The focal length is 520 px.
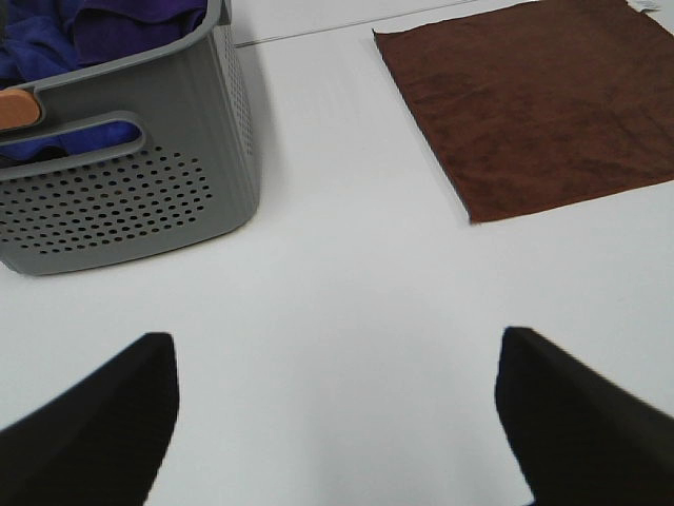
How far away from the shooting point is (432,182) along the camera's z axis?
0.501 metres

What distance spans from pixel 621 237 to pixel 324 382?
10.79 inches

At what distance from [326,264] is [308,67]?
0.307m

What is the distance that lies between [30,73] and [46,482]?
1.762 ft

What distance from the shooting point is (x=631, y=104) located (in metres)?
0.540

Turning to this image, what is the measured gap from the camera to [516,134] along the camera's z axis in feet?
1.736

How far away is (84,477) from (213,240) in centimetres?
41.0

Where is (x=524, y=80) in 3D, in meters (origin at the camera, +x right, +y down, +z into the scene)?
(0.213, -0.167, 0.586)

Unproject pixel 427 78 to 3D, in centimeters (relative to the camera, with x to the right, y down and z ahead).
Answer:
(10.8, -17.7, 61.0)

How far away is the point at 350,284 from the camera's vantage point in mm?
435

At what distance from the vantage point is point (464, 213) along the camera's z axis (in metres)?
0.472

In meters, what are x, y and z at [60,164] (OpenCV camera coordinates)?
(-0.194, -0.046, 0.370)

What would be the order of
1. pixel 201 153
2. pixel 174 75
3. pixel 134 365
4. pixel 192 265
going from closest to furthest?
1. pixel 134 365
2. pixel 174 75
3. pixel 201 153
4. pixel 192 265

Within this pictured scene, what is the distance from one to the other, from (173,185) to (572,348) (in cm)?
32.6

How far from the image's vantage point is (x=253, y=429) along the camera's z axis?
1.195ft

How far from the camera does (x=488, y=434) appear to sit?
0.347m

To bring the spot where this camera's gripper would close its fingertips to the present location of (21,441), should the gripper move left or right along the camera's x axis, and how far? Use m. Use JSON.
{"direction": "left", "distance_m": 0.045}

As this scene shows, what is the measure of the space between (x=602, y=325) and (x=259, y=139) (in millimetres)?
375

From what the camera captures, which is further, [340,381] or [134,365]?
[340,381]

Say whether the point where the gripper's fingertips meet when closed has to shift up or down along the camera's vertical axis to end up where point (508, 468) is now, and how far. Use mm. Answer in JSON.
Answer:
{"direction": "down", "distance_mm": 119}

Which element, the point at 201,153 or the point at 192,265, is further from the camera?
the point at 192,265

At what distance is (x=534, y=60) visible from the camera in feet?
2.003

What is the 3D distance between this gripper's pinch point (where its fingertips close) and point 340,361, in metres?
0.278

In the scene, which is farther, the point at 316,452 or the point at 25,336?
the point at 25,336

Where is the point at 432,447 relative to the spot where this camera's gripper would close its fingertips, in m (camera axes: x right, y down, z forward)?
(0.064, 0.111, 0.224)

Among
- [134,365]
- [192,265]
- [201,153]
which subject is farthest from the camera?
[192,265]

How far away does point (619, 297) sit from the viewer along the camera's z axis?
40.2 cm
